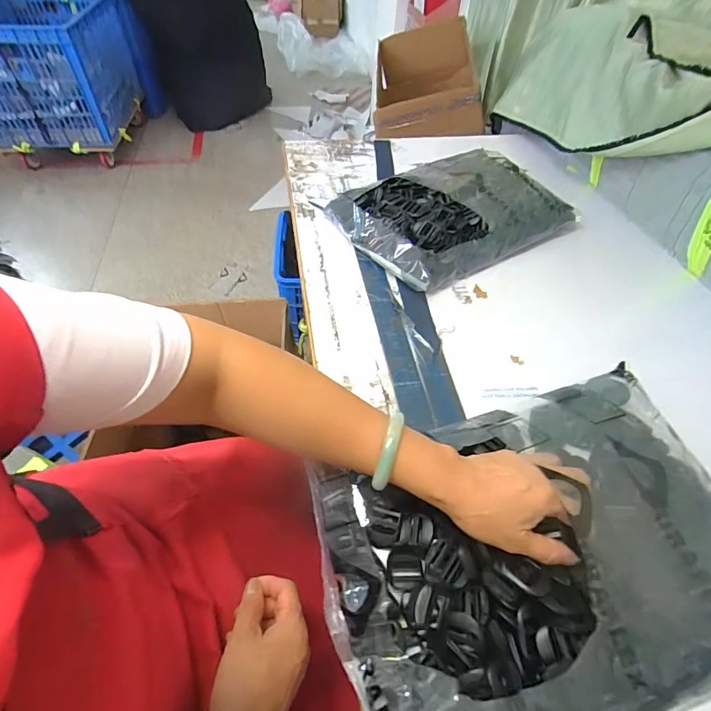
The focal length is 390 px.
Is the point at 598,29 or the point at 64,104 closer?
the point at 598,29

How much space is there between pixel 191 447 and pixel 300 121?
249.7 cm

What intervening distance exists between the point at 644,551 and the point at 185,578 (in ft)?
1.32

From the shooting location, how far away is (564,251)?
951 mm

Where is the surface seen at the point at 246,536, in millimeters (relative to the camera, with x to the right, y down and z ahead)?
(-114, 190, 412)

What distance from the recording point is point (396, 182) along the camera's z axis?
0.70 m

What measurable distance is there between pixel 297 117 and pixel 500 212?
2.27 meters

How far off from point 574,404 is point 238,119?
273.0 centimetres

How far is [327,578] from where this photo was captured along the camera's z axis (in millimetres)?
336

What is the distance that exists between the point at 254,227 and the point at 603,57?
4.735 feet

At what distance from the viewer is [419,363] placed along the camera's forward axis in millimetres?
506

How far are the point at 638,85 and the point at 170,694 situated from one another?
1.00 meters

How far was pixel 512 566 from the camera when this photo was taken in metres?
0.33

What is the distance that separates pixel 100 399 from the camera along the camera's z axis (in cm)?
24.2

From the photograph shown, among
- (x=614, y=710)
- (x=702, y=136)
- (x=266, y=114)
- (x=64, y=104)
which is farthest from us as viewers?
(x=266, y=114)

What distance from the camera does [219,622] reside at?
1.149ft

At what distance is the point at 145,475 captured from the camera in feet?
1.33

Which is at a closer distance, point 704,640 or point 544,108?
point 704,640

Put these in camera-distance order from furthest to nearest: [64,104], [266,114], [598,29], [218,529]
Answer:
[266,114] → [64,104] → [598,29] → [218,529]

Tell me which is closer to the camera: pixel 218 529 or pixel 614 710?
pixel 614 710

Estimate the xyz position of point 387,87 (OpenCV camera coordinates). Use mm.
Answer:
(122, -1036, 1516)

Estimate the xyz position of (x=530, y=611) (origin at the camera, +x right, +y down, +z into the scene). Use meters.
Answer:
(0.139, 0.204, 0.312)

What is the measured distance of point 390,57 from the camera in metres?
1.46
